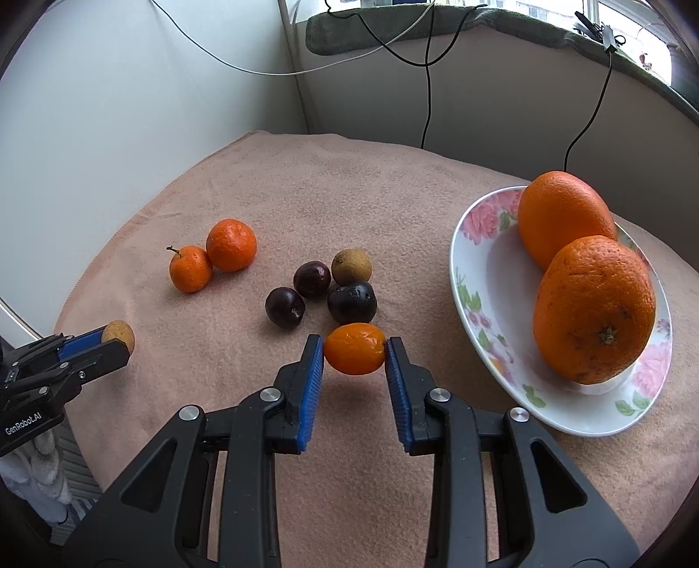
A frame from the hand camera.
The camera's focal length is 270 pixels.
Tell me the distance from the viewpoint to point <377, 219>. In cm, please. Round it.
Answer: 21 cm
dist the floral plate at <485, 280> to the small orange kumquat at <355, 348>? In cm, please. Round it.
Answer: 9 cm
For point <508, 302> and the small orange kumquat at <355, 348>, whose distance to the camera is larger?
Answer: point <508, 302>
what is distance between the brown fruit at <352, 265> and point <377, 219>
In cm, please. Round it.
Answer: 7 cm
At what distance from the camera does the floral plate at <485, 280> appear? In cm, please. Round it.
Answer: 14 cm
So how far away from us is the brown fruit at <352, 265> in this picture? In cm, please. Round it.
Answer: 16 cm
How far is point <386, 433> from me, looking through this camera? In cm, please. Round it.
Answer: 11 cm
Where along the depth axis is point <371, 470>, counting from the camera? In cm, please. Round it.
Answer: 10 cm
